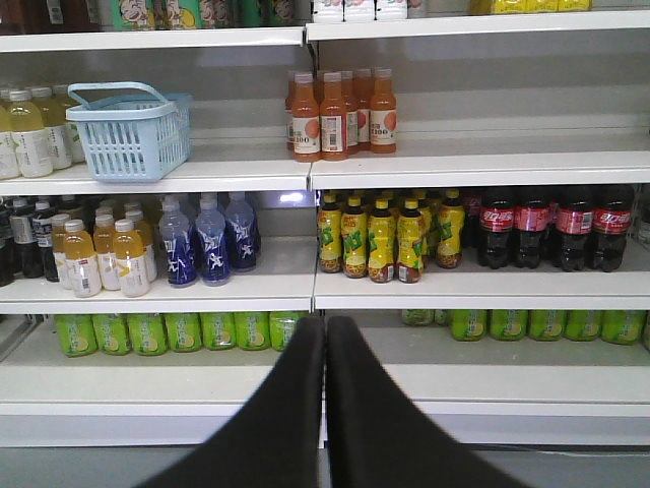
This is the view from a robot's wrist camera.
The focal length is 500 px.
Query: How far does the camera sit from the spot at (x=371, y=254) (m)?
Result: 1.22 m
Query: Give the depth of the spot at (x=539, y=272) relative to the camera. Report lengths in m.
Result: 1.26 m
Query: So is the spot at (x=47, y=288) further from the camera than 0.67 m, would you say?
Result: yes
